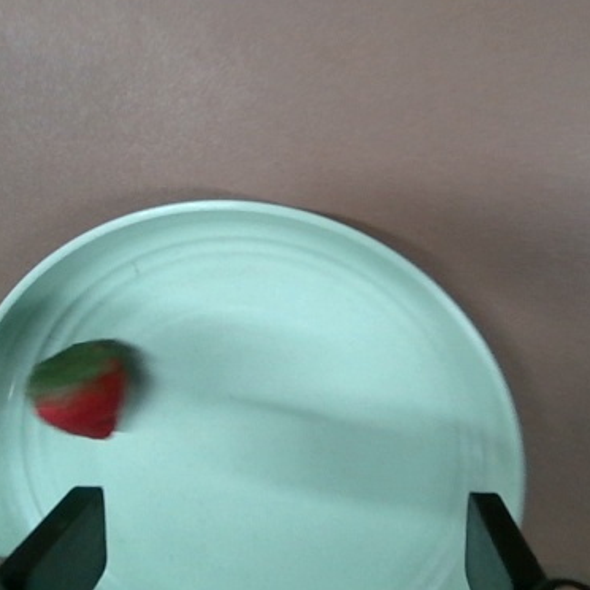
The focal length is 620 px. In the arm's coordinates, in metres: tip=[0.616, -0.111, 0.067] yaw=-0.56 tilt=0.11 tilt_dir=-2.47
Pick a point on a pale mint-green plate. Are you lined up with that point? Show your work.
Pale mint-green plate: at (308, 441)
Where the gripper would land: (304, 425)
Gap right in the image ≈ 0.002 m
Gap up in the image ≈ -0.007 m
Image right, in the arm's axes = (cos(yaw), sin(yaw)) = (cos(-0.56), sin(-0.56)) = (0.847, -0.531)
Image up, in the arm's axes = (-sin(yaw), cos(yaw)) = (0.531, 0.847)
Move = gap right × image right + gap up × image up = 0.002 × (0.847, -0.531) + (-0.007) × (0.531, 0.847) = (-0.002, -0.007) m
Goal = tip + move = (0.616, -0.111) + (-0.002, -0.007) = (0.614, -0.118) m
Distance to move = √((-0.002)² + (-0.007)²) = 0.007 m
Lined up (within 0.02 m)? 0.007 < 0.02, so yes
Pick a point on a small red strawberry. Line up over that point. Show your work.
Small red strawberry: at (78, 386)
Where the gripper would land: (304, 425)
Gap right in the image ≈ -0.075 m
Gap up in the image ≈ 0.023 m
Image right, in the arm's axes = (cos(yaw), sin(yaw)) = (cos(-0.56), sin(-0.56)) = (0.847, -0.531)
Image up, in the arm's axes = (-sin(yaw), cos(yaw)) = (0.531, 0.847)
Move = gap right × image right + gap up × image up = -0.075 × (0.847, -0.531) + 0.023 × (0.531, 0.847) = (-0.051, 0.059) m
Goal = tip + move = (0.616, -0.111) + (-0.051, 0.059) = (0.565, -0.052) m
Distance to move = √((-0.051)² + 0.059²) = 0.078 m
Lined up already (within 0.02 m)? 0.078 ≥ 0.02, so no
